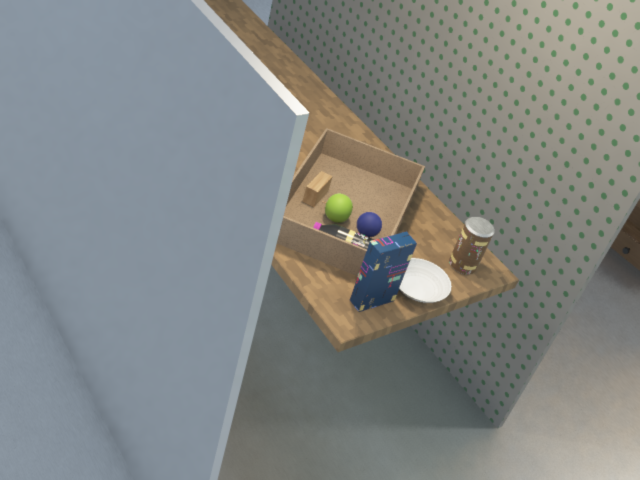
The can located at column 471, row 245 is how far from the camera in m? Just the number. 1.83
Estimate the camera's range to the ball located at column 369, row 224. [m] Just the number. 1.82
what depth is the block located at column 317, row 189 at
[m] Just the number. 1.91
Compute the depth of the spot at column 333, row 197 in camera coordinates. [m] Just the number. 1.89
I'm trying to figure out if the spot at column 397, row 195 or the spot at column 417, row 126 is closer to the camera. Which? spot at column 397, row 195
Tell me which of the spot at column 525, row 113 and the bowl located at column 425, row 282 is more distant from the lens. spot at column 525, row 113
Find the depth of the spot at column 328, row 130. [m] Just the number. 2.06
